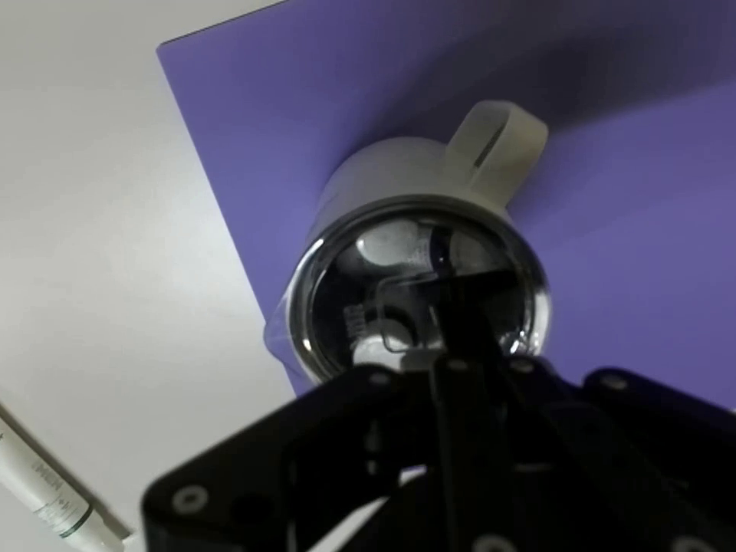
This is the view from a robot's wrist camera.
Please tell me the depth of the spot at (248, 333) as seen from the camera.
0.301 m

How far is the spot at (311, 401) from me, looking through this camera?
0.112 m

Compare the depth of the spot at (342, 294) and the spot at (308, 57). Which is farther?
The spot at (308, 57)

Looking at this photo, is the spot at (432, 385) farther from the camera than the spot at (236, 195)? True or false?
False

